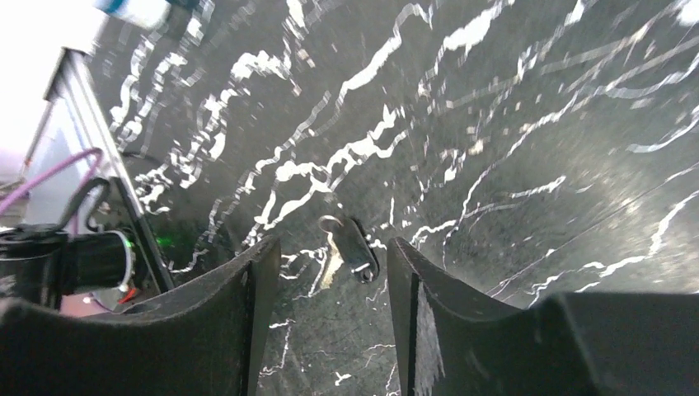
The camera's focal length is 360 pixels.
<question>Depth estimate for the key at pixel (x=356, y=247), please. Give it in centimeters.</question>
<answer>It's roughly 25.0 centimeters from the lens.</answer>
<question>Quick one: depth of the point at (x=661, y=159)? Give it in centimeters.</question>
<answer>16.5 centimeters or so.</answer>
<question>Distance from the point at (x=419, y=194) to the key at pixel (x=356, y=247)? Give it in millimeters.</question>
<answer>The distance is about 59 millimeters.</answer>
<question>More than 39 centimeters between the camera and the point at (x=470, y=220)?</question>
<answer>No</answer>
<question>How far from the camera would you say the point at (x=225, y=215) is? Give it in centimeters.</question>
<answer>I'd estimate 32.4 centimeters.</answer>
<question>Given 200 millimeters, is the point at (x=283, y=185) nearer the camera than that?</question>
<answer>No</answer>
